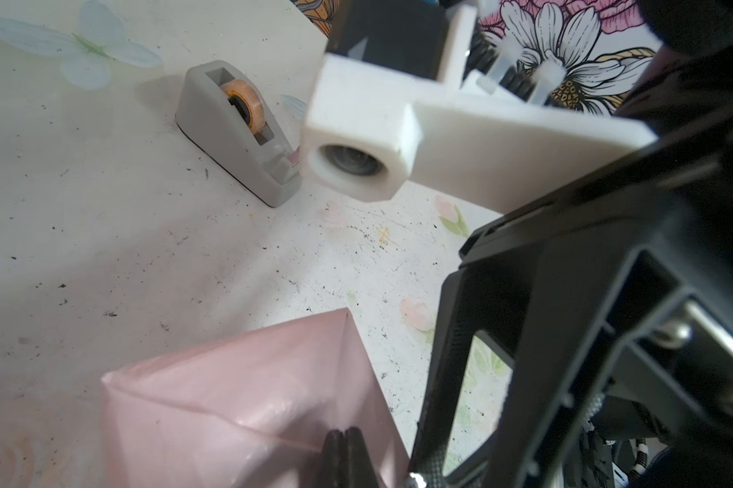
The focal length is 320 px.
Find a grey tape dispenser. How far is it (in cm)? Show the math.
Position in the image: (239, 130)
Edges: (215, 160), (266, 104)
Size in the image = √((266 - 215)² + (160 - 104)²) = 76 px
Real size ≈ 6.5 cm
Distance from the camera = focal length · real size / size in the image = 320 · 6.5 / 76 = 27.4 cm
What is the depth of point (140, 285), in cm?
21.2
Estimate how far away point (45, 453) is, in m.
0.158
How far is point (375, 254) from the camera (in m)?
0.338
